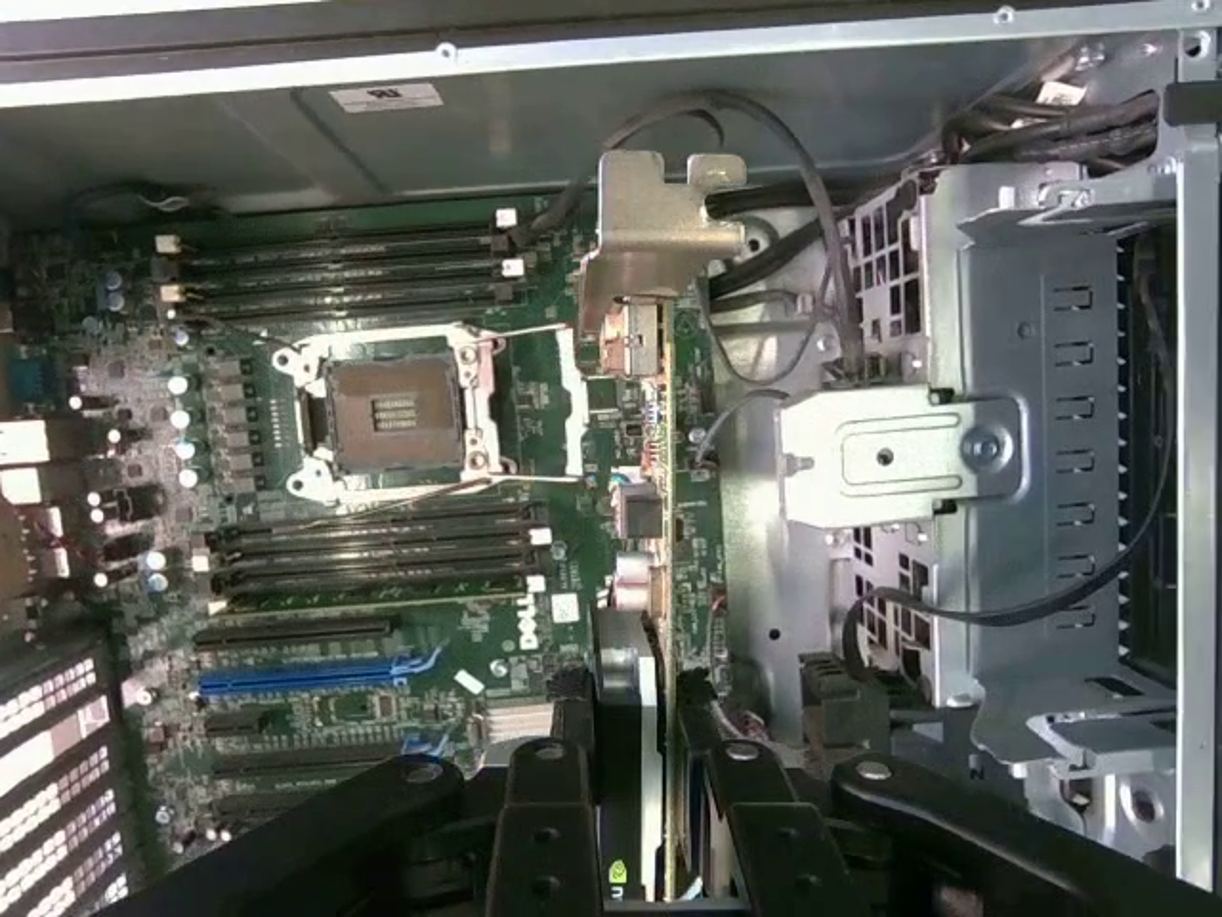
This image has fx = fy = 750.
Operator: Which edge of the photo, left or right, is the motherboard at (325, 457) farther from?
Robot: right
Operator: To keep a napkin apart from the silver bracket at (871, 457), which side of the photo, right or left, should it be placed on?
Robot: left
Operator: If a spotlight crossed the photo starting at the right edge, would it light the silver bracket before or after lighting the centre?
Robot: before
